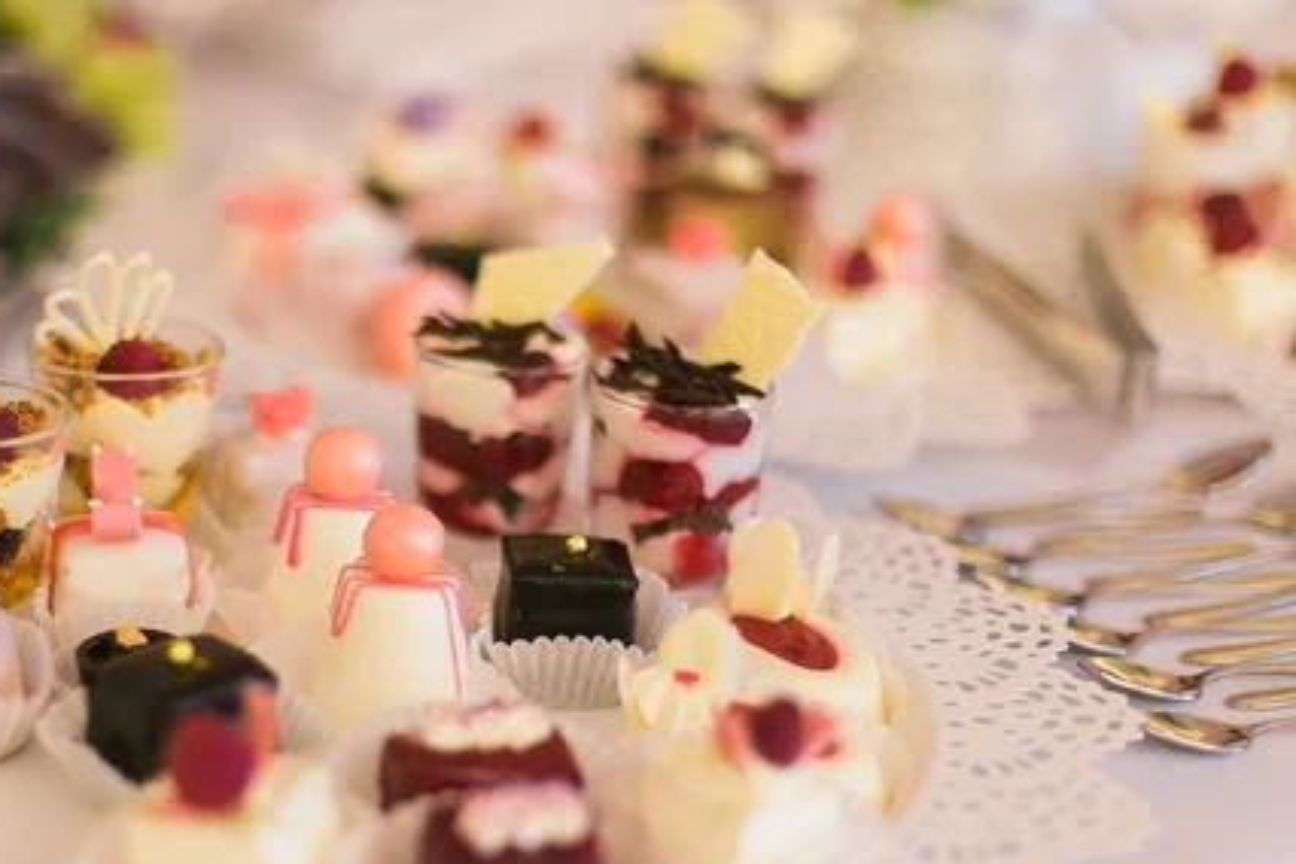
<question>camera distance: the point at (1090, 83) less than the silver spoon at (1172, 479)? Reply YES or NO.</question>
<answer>NO</answer>
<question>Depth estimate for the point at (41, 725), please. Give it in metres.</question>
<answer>0.580 m</answer>
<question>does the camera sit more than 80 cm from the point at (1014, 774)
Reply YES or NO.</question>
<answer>NO</answer>
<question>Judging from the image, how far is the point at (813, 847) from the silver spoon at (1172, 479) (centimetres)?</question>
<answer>25.5 cm</answer>
